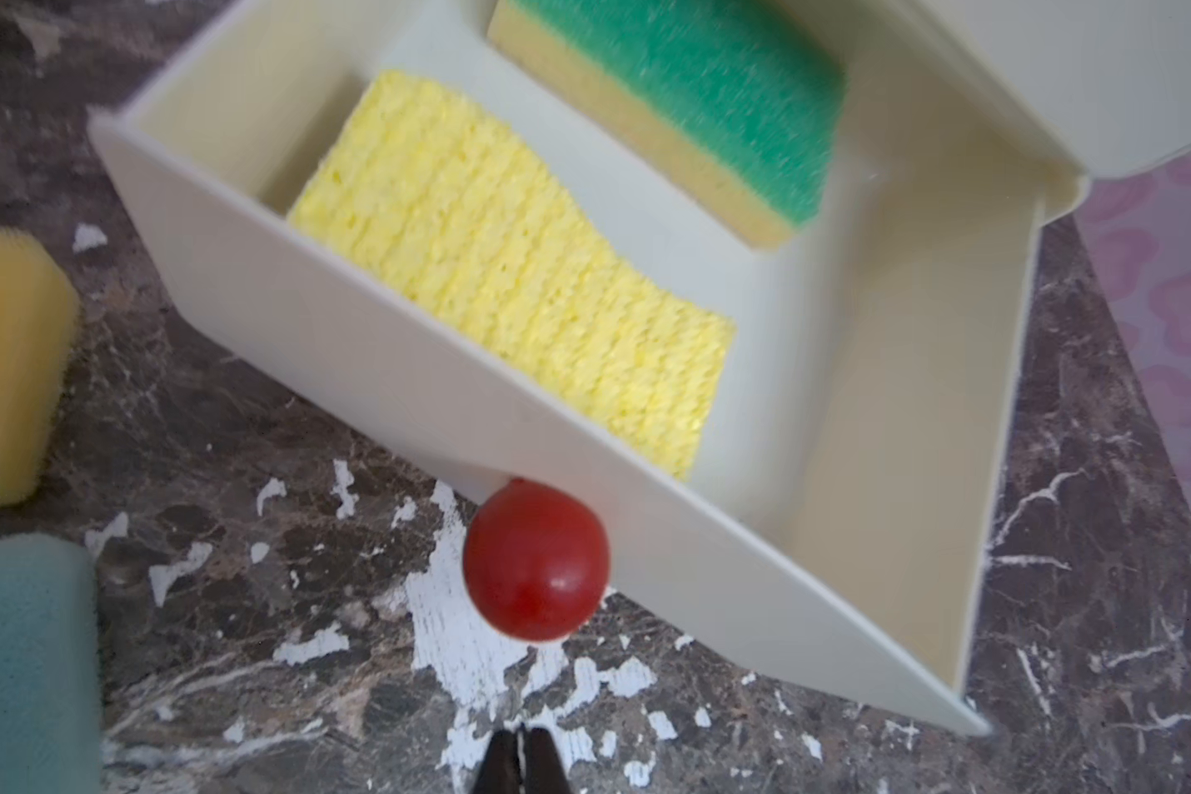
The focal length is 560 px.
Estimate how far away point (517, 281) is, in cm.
13.5
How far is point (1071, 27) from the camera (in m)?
0.127
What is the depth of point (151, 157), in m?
0.076
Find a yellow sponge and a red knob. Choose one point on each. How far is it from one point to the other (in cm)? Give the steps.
Yellow sponge: pixel (518, 304), depth ≈ 13.5 cm
Red knob: pixel (536, 568), depth ≈ 10.5 cm
Gap across the image ≈ 5.3 cm
Depth gap = 13.5 − 10.5 = 3.0 cm
Distance = √(gap across the image² + depth gap²) = √(5.3² + 3.0²) = 6.1 cm
